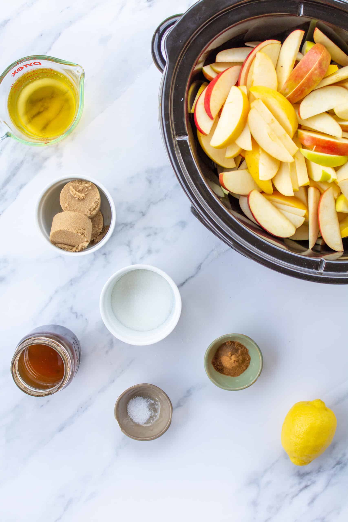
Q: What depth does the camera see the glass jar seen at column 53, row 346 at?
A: It's 61.2 cm away.
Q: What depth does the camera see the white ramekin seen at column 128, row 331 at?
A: It's 65.1 cm away.
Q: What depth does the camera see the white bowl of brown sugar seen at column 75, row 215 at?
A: It's 61.6 cm away.
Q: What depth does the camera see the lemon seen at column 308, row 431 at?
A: It's 62.3 cm away.
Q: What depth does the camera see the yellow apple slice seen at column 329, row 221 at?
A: It's 57.2 cm away.
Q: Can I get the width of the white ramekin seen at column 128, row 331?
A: Somewhere near 9.5 cm.
